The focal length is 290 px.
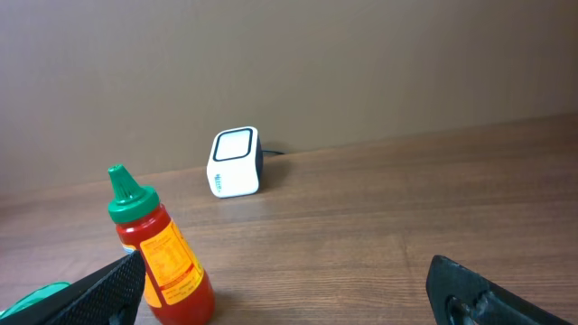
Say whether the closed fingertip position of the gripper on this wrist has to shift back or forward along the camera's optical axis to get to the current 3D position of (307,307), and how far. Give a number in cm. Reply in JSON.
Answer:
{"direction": "forward", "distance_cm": 19.7}

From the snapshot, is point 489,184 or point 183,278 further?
point 489,184

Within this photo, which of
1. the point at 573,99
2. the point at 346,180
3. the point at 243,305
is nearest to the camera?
the point at 243,305

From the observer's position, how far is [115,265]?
0.081 meters

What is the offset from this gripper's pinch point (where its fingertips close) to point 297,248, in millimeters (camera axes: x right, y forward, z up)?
(14, 275, -75)

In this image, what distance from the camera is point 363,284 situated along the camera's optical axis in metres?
0.301

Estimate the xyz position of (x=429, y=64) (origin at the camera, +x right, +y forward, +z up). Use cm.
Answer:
(26.0, 52.8, 17.6)

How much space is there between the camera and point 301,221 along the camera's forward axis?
0.418m

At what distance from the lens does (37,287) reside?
0.411m

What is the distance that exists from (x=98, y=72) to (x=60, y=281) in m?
0.412

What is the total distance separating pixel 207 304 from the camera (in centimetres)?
28.8

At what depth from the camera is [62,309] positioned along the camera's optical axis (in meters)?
0.061

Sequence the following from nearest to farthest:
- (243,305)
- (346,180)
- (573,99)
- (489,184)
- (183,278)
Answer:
(183,278) < (243,305) < (489,184) < (346,180) < (573,99)

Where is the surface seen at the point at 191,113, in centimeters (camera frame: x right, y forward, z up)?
(-20.5, 62.9, 10.3)

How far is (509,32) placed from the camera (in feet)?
1.609

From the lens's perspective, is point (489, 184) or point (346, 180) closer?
point (489, 184)

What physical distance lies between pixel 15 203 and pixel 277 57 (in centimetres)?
74.6

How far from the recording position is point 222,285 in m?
0.340

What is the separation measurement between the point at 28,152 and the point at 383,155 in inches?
33.23

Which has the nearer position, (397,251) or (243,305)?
(243,305)

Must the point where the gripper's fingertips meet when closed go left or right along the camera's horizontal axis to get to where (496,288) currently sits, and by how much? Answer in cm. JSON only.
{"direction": "right", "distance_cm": 5.1}

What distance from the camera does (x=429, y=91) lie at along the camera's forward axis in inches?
21.70

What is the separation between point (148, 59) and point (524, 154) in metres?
0.687

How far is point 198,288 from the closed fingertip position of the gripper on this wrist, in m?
0.214

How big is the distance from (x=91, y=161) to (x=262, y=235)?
551mm

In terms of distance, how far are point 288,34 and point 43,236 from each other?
1.927 feet

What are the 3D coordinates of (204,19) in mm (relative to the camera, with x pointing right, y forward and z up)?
(-150, 536, 261)
